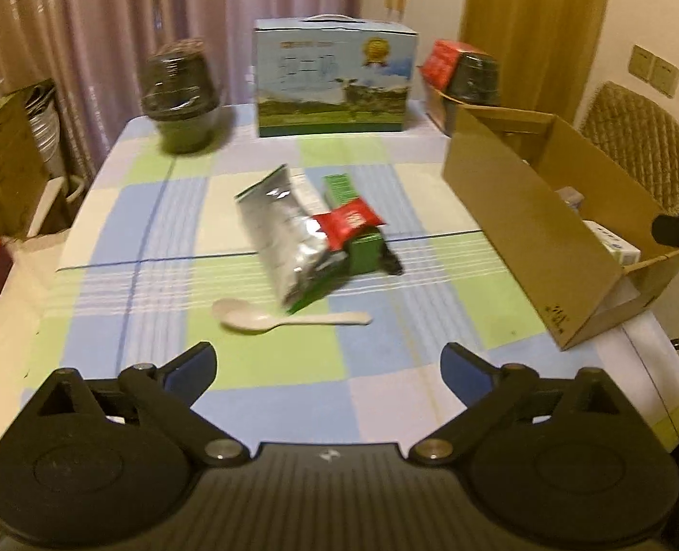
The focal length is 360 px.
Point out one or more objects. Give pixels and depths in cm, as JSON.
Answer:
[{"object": "green carton", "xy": [360, 246], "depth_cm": 37.3}]

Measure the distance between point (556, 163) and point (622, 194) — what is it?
0.151 m

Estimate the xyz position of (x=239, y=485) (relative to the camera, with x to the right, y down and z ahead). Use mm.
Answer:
(-16, 35, 52)

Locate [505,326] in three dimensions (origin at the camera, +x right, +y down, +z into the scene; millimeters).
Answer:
(181, 57, 370)

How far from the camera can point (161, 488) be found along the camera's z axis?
0.157ft

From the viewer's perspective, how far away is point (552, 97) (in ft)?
2.700

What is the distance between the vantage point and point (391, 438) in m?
0.283

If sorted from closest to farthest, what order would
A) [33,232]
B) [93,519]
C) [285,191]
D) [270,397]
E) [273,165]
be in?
[93,519], [270,397], [285,191], [273,165], [33,232]

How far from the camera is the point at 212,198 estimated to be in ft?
1.569

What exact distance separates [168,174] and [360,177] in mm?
300

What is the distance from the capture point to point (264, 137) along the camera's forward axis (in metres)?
0.598

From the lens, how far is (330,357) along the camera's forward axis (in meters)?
0.333

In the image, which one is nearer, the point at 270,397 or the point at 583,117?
the point at 270,397

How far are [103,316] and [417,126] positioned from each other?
636 millimetres

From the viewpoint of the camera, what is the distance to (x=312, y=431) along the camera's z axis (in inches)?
11.16

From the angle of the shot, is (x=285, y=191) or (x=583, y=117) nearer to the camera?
(x=285, y=191)

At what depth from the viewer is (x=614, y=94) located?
673 millimetres

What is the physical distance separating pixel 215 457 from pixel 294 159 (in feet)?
1.790
